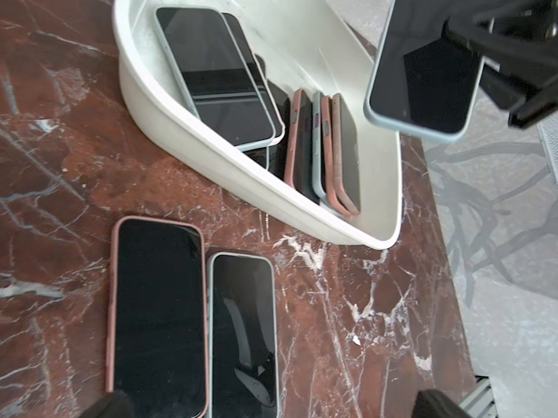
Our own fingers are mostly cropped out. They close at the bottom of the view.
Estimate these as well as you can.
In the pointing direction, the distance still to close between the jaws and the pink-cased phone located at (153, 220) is 16.2 centimetres.
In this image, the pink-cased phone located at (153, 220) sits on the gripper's left.
